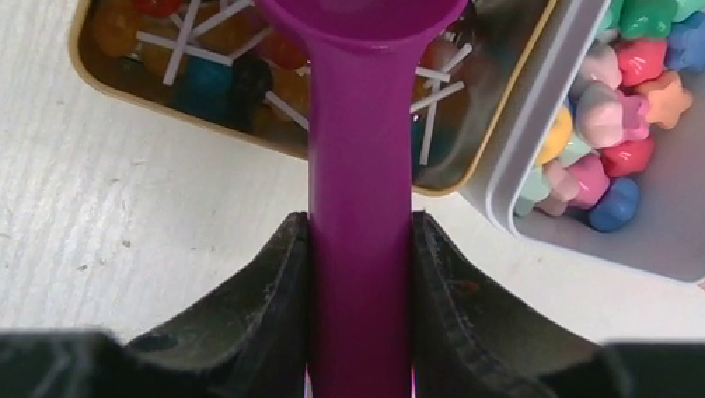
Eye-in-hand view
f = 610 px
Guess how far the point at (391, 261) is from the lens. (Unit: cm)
12.7
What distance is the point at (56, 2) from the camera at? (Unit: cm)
17.5
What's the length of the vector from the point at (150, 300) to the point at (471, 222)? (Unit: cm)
12.8
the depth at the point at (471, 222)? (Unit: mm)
252
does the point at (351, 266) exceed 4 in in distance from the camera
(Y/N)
Y.
